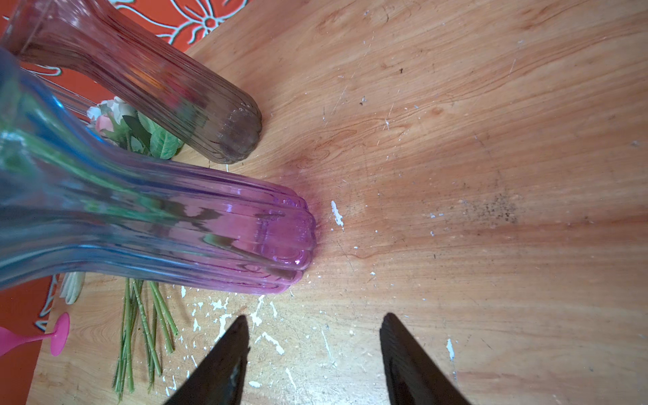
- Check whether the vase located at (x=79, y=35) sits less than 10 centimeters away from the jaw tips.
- No
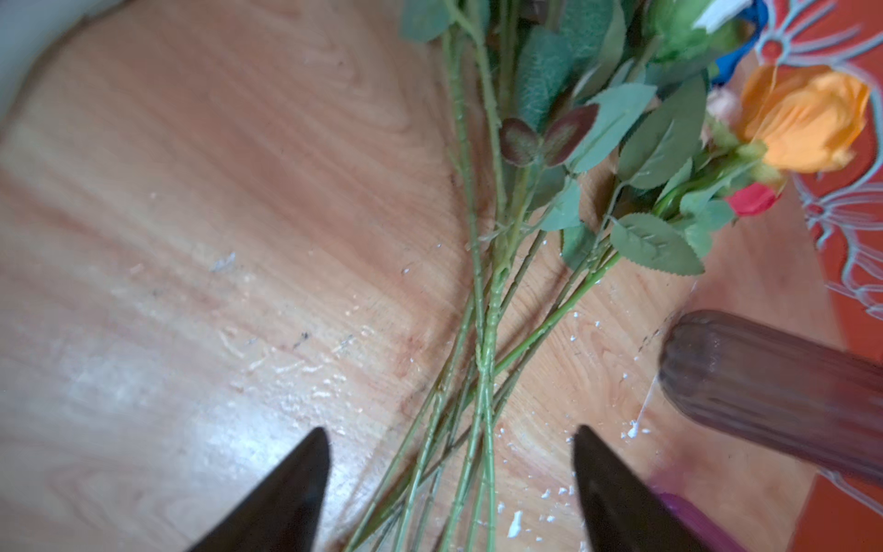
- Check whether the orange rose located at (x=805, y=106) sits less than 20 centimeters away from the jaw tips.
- No
